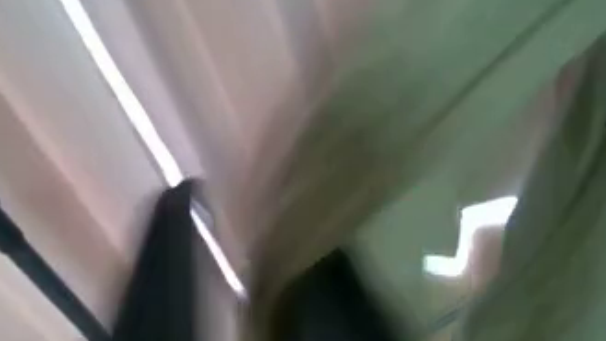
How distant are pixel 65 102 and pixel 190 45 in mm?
157

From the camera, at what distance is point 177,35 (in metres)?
0.663

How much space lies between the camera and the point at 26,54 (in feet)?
1.911

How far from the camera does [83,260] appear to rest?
799 millimetres

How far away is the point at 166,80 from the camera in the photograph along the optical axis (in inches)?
25.14

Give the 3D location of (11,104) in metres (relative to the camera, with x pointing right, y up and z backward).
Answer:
(-0.329, 0.077, -0.634)

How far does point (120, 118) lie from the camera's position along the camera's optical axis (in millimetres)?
651

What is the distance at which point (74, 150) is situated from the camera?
0.687 metres

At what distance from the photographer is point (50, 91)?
0.620 meters

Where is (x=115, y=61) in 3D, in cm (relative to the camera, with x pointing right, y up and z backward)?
(-19.4, 11.2, -59.9)

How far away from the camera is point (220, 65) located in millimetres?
724

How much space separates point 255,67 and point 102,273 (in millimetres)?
380

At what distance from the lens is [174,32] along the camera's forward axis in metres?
0.654

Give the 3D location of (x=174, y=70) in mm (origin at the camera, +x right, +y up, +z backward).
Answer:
(-145, 109, -653)
